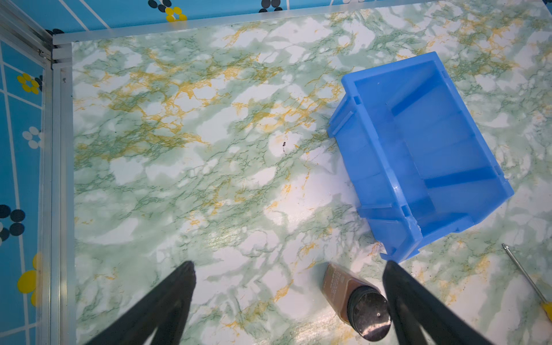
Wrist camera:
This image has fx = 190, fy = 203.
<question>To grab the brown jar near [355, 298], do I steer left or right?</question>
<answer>Right, judging by the image.</answer>
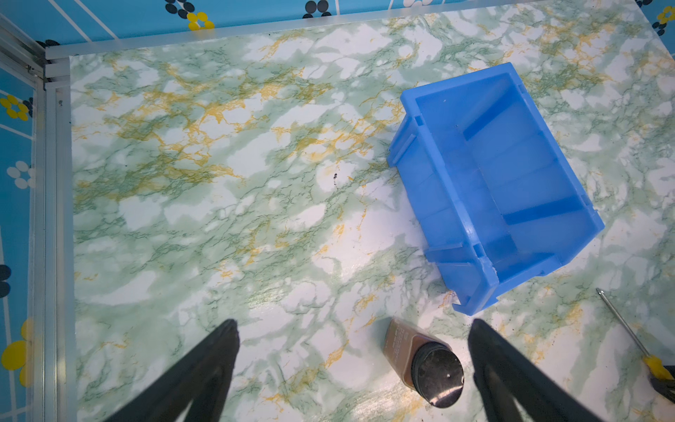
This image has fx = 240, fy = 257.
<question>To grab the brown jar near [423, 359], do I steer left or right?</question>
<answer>Right, judging by the image.</answer>
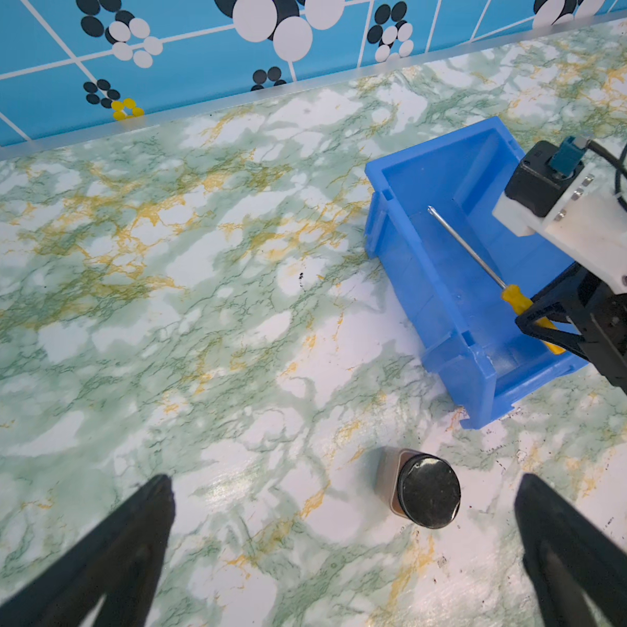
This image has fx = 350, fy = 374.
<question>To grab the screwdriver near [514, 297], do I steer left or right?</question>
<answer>Right, judging by the image.</answer>
